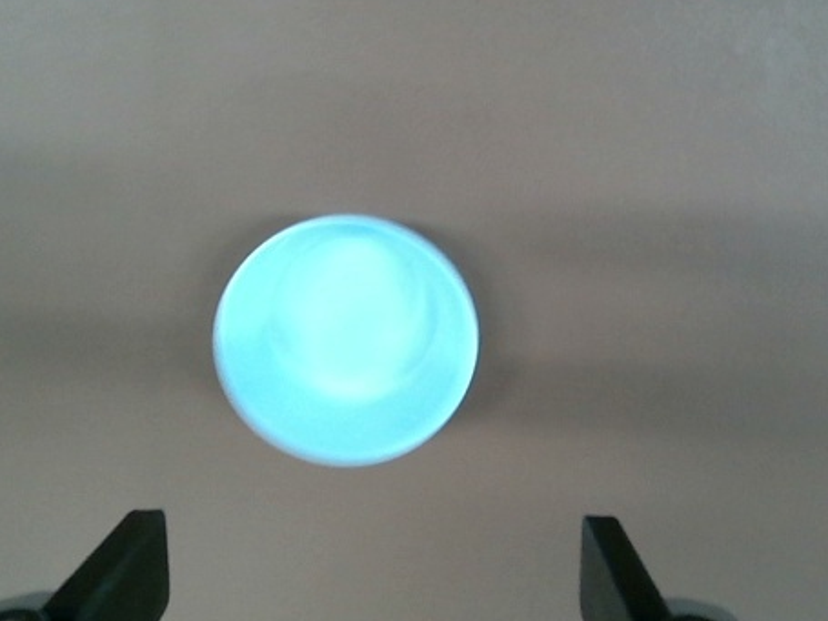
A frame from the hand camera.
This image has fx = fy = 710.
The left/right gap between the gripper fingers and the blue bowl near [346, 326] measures 1 inch left.
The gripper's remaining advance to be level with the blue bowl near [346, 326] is 8 inches.
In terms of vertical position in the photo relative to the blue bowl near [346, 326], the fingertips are further down.
